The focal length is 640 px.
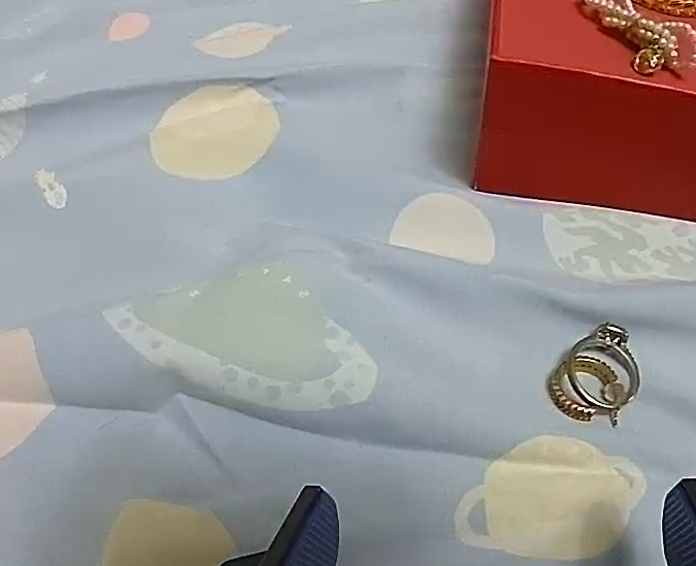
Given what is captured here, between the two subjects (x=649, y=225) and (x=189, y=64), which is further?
(x=189, y=64)

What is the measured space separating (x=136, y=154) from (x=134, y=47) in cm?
7.2

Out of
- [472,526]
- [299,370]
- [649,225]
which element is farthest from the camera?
[649,225]

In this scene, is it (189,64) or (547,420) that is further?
(189,64)

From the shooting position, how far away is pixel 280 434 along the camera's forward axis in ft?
0.472

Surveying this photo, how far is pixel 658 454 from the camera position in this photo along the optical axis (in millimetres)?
136

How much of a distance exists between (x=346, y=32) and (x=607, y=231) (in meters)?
0.135

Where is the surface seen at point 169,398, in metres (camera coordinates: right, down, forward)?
(-0.044, 0.027, 0.149)

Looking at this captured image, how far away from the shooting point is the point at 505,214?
181 mm

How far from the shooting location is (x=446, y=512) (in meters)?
0.131

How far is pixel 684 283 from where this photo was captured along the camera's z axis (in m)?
0.166

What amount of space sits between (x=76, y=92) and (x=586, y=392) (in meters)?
0.209

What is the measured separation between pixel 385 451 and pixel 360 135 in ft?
0.354

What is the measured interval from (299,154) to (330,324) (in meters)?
0.068

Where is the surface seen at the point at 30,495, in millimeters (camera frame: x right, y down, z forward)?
(-81, 49, 138)

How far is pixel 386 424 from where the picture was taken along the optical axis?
0.144m

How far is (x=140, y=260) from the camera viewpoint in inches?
7.03

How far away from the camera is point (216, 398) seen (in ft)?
0.486

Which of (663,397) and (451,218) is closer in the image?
(663,397)

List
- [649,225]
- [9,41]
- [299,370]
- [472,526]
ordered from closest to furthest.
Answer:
[472,526]
[299,370]
[649,225]
[9,41]

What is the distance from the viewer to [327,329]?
0.514 feet

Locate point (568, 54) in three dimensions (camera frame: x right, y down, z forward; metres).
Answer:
(0.085, -0.095, 0.237)

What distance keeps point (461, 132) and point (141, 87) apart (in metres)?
0.121
